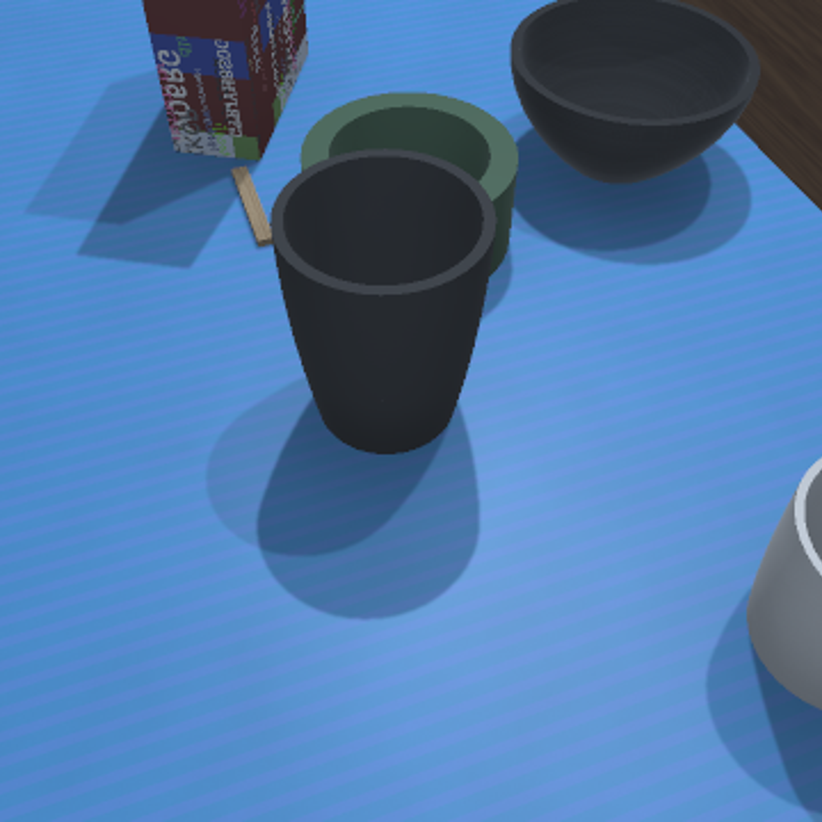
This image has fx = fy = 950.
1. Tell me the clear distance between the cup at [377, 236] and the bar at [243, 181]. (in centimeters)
8.5 cm
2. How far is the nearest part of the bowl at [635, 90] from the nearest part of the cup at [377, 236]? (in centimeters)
11.6 cm
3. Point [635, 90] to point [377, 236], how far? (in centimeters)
23.4 cm
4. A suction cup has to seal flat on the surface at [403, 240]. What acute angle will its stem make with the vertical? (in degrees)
85 degrees
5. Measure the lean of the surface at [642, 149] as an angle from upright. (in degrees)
19 degrees
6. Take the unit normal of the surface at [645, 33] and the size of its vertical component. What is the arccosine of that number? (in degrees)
70 degrees
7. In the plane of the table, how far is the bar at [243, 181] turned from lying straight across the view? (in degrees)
71 degrees
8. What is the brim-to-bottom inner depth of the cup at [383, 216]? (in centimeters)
9.6 cm
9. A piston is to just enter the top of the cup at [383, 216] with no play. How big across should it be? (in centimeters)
7.1 cm
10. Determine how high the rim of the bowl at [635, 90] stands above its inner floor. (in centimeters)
5.8 cm
